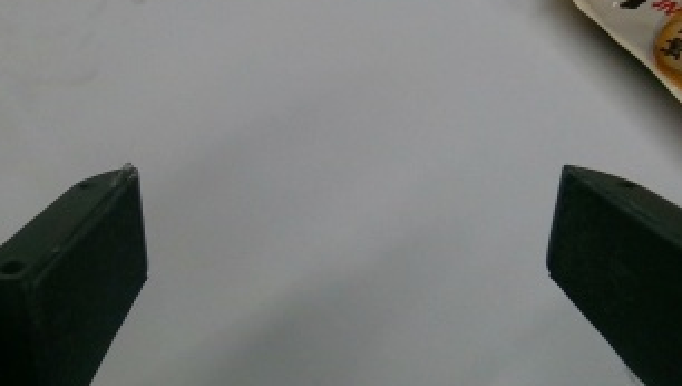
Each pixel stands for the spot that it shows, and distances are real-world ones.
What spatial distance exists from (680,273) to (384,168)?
4.11 inches

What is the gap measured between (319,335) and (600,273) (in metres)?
0.078

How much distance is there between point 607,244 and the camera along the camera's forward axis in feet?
0.282

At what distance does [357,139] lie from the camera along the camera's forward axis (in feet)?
0.579

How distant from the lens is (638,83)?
0.187 metres

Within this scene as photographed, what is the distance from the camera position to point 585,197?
0.295 ft

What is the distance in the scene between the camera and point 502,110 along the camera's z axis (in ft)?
0.597

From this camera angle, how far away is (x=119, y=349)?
0.139m

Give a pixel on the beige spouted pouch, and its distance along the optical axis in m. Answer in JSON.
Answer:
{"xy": [678, 30], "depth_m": 0.179}

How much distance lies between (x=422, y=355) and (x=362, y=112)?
0.088 m

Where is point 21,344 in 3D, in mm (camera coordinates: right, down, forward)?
(-42, 20, 60)

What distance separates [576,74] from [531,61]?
0.65 inches

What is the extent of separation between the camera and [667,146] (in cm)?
17.2

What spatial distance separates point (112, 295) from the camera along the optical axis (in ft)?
0.265

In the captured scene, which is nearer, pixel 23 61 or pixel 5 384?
pixel 5 384

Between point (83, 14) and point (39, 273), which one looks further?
point (83, 14)

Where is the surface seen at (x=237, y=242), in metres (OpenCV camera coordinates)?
(-0.034, 0.016, 0.156)

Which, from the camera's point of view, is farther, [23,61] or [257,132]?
[23,61]
